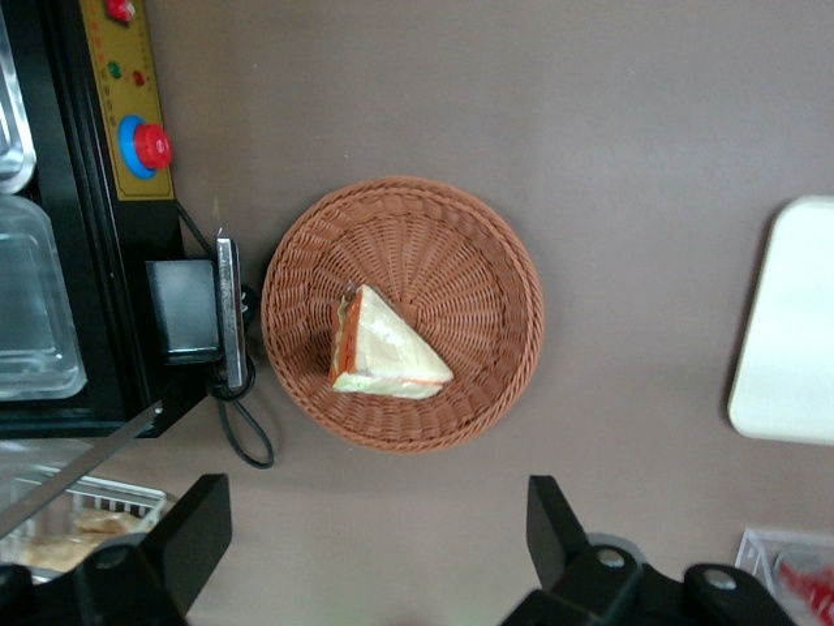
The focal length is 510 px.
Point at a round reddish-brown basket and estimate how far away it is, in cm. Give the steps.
Pixel: (468, 262)
Edge pixels: (261, 314), (542, 314)
Size in pixels = 542 − 261 = 281 px
Actual size ≈ 29.0 cm
Depth = focal length × actual size ÷ size in pixels = 510 × 29.0 ÷ 281 = 52.6 cm
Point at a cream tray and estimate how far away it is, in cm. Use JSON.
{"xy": [787, 326], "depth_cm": 55.0}
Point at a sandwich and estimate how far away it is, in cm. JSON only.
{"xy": [381, 350], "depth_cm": 48.6}
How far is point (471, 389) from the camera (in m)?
0.568
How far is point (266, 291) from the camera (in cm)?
52.1
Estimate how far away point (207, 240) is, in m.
0.566
